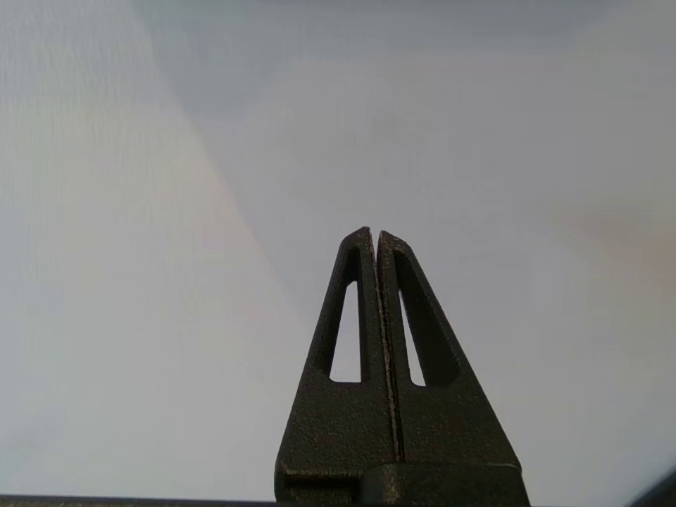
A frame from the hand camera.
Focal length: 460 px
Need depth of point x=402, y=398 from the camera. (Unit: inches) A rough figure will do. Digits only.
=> 3
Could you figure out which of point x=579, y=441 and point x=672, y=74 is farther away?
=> point x=579, y=441
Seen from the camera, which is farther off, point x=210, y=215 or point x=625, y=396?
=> point x=625, y=396
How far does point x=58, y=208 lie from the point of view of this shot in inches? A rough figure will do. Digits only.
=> 7
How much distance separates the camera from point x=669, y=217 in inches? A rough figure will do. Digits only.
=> 8
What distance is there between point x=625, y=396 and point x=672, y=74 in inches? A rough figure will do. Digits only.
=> 10
